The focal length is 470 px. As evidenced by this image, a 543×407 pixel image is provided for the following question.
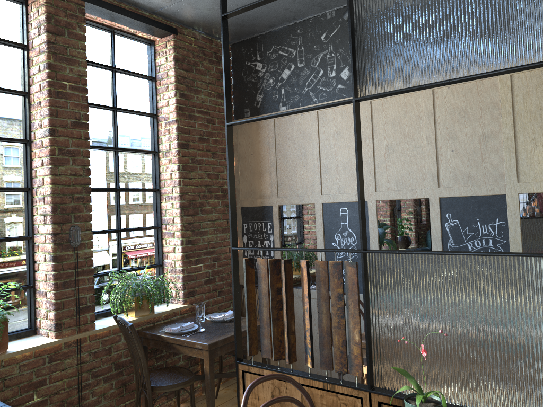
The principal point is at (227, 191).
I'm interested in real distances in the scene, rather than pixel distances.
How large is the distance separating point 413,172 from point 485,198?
1.75 ft

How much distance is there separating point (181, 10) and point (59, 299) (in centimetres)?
250

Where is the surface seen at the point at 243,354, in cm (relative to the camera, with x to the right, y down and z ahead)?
(14, 136, 390)

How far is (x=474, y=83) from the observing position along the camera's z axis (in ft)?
11.0

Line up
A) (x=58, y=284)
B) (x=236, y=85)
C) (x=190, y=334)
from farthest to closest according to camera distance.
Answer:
(x=236, y=85), (x=190, y=334), (x=58, y=284)

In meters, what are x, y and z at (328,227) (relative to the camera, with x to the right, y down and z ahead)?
(0.88, 0.31, 4.06)

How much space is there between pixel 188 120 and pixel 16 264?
74.0 inches

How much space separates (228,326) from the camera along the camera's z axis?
3.62m

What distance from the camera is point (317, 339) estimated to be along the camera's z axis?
13.5ft

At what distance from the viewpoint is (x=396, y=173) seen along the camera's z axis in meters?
3.69

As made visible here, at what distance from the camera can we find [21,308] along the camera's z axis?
324cm

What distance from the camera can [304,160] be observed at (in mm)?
4215

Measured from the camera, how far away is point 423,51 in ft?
6.21

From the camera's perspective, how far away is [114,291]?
11.7 ft

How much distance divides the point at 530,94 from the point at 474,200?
789 mm

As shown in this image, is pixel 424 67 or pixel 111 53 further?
pixel 111 53

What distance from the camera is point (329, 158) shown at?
13.3 ft

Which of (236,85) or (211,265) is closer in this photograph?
(211,265)

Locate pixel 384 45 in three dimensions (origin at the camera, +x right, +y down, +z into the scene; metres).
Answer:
(0.67, -0.62, 1.99)

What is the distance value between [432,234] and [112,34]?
3.05 meters

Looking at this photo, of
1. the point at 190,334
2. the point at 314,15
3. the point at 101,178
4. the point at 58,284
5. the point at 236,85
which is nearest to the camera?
the point at 58,284

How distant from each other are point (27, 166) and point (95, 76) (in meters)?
0.98
